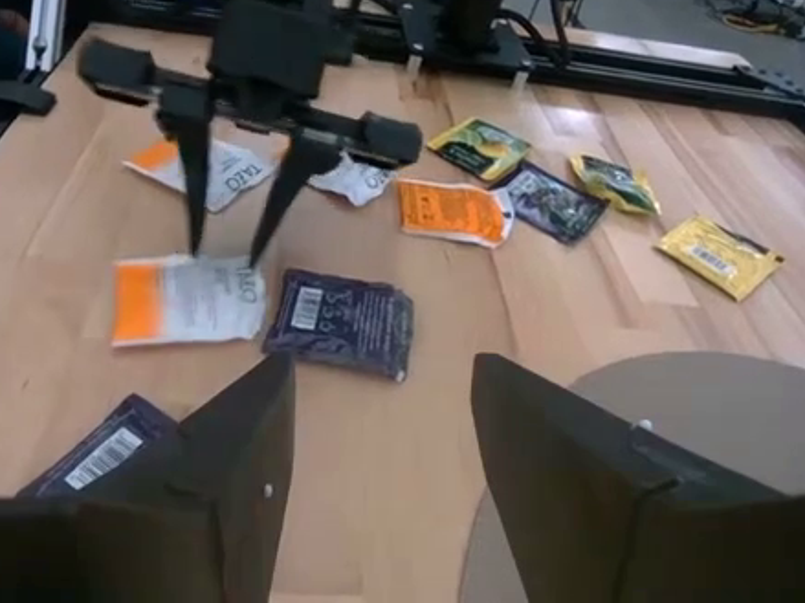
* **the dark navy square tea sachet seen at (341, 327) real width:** 2.8 inches
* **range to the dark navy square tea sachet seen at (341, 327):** 12.5 inches
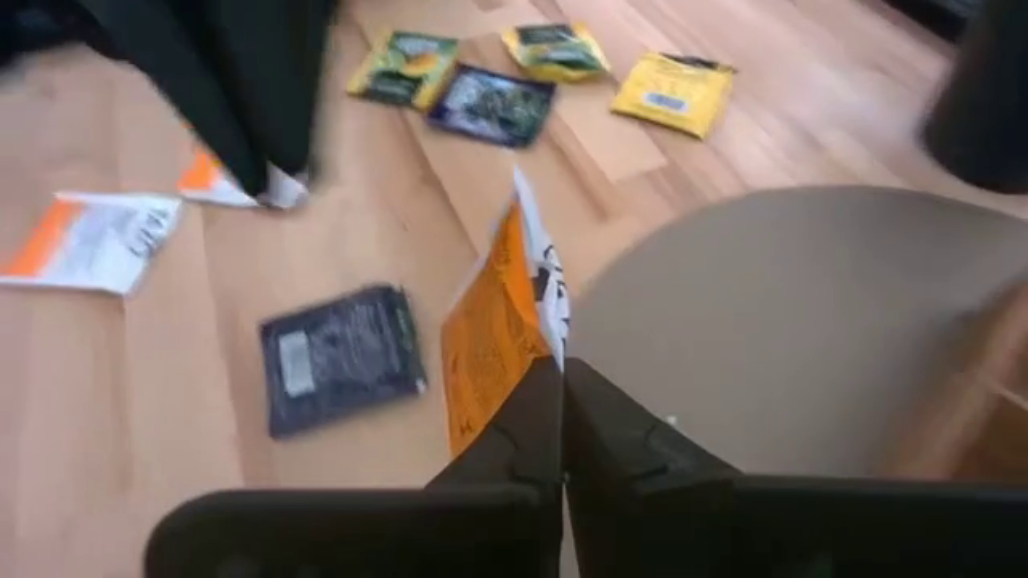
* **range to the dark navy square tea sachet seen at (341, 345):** 10.0 inches
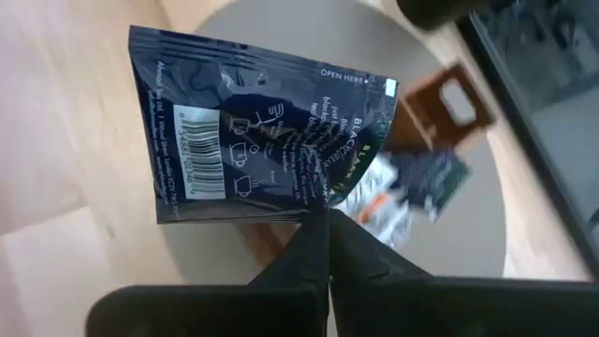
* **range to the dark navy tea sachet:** 3.6 inches
